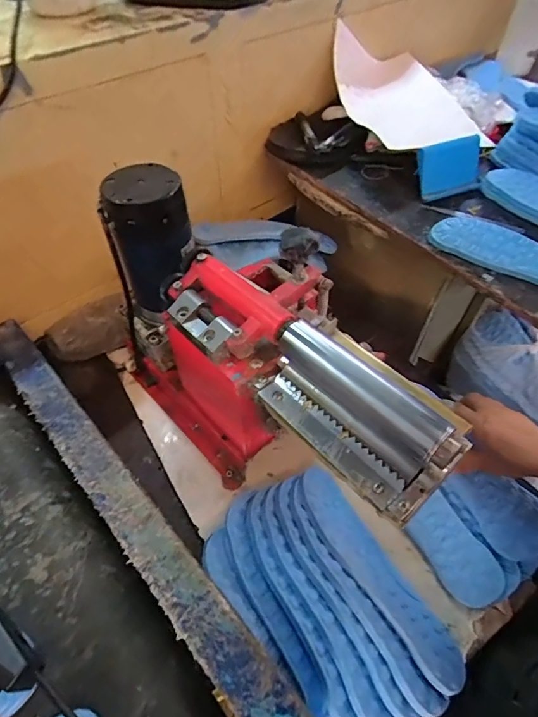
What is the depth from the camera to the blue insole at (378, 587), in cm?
46.0
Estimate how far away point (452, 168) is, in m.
0.626
